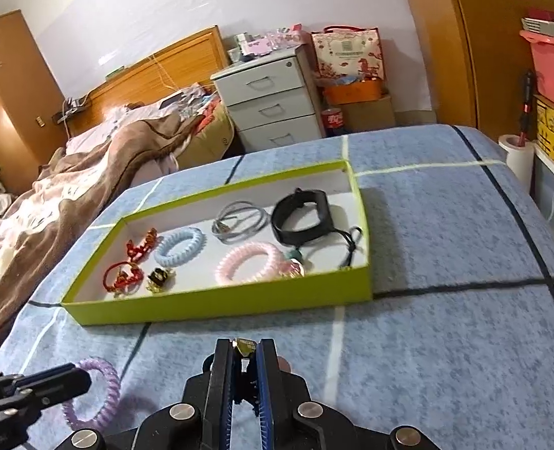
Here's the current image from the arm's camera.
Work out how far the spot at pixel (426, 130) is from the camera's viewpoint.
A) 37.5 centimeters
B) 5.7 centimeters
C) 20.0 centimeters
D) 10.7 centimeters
A
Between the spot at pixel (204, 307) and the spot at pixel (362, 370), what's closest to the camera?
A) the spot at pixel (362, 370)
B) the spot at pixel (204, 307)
A
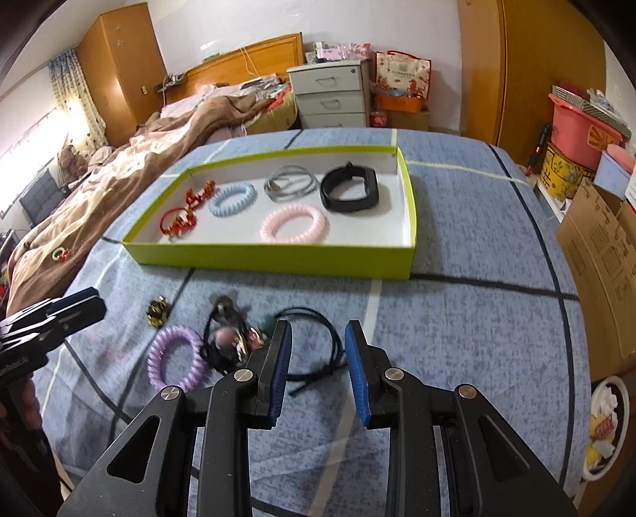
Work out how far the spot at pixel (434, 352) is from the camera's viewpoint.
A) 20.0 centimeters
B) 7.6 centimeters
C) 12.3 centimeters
C
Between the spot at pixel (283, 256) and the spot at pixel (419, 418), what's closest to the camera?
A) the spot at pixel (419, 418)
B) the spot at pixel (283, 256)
A
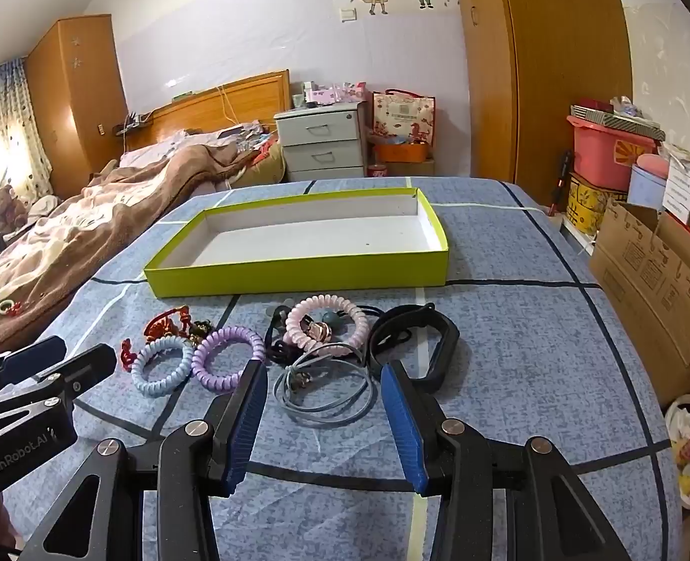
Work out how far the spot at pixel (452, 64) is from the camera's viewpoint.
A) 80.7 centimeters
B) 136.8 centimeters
B
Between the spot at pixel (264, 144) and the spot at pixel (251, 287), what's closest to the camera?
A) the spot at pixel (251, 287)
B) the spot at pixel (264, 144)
A
